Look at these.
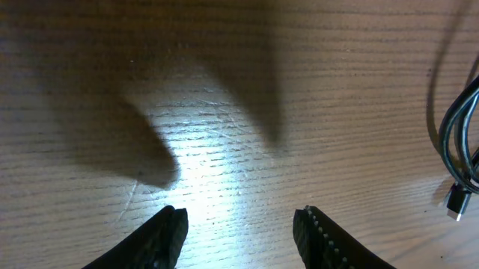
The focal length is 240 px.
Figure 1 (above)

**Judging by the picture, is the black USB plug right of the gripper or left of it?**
Right.

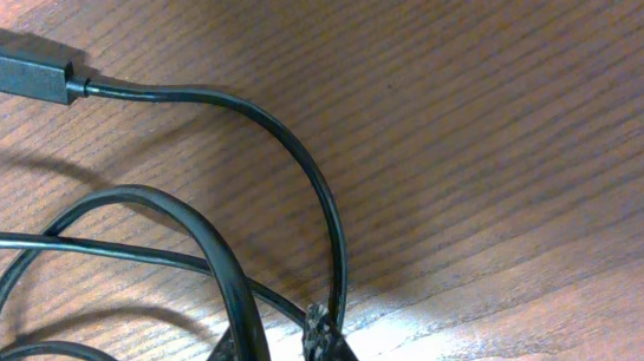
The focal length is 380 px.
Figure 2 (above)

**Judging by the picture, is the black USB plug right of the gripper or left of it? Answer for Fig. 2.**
Left.

